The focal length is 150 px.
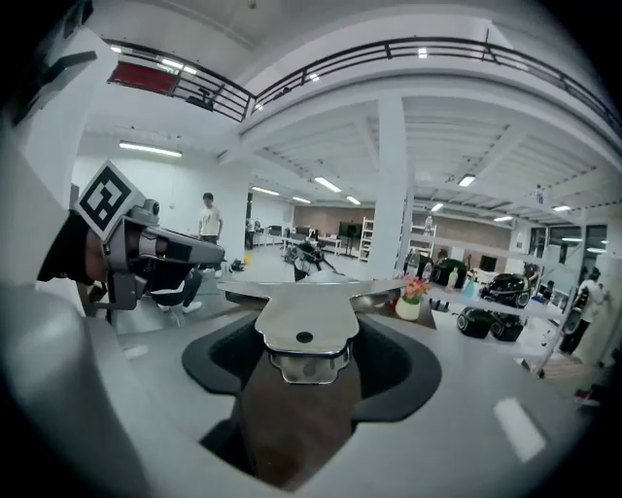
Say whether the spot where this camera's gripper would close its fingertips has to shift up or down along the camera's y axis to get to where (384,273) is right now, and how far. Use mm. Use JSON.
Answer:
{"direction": "down", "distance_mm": 154}

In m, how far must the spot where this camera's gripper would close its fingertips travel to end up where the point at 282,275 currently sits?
3.573

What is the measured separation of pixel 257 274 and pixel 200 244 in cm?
355.7

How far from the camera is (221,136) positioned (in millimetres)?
1807

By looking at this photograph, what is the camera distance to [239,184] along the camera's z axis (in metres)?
3.421

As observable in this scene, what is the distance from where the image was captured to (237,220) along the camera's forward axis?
3.615m

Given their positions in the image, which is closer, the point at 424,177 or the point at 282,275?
the point at 424,177

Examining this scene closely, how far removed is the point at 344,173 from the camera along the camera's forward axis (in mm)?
3402

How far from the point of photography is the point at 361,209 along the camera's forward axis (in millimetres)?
5051

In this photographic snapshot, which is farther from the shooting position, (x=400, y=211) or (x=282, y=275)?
(x=282, y=275)

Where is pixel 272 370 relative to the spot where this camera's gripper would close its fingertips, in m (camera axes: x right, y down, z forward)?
(-0.091, 0.270, 0.203)

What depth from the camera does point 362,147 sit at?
6.728ft

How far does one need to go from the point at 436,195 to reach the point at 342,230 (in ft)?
14.518

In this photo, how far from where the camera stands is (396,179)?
92.4 centimetres

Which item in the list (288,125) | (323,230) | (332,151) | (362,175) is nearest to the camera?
(288,125)

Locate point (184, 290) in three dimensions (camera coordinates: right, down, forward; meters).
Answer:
(-1.381, 0.483, 1.281)

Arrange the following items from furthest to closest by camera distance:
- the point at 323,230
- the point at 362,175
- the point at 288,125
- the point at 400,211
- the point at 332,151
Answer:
the point at 323,230
the point at 362,175
the point at 332,151
the point at 288,125
the point at 400,211

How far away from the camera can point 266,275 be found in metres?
3.458

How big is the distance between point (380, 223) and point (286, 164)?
9.065 feet

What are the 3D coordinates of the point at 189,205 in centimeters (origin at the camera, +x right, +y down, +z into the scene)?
(-258.5, -86.8, 254.9)

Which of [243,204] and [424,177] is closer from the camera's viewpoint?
[424,177]

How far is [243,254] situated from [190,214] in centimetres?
178.2

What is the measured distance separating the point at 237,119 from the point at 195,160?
127.4 centimetres

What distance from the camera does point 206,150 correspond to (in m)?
2.416

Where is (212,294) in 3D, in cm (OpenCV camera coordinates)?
(-142.4, 69.9, 185.0)

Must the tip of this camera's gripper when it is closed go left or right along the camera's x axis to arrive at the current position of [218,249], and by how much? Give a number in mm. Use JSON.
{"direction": "left", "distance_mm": 114}

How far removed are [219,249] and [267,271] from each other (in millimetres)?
3706
